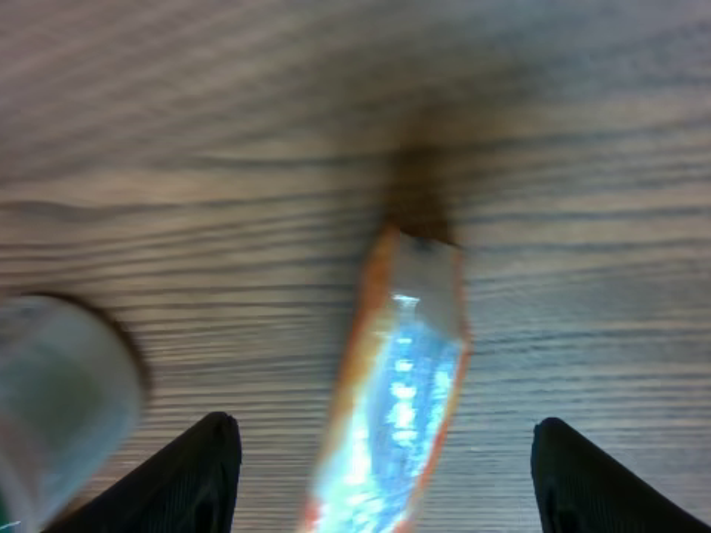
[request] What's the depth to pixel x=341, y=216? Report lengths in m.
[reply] 0.149 m
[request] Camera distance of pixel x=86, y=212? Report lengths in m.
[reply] 0.167 m
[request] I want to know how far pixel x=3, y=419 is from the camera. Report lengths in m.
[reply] 0.135 m
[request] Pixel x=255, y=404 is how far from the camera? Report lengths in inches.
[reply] 7.2 in
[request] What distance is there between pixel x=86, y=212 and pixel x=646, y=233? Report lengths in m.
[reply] 0.177 m
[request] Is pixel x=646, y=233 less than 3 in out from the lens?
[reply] no
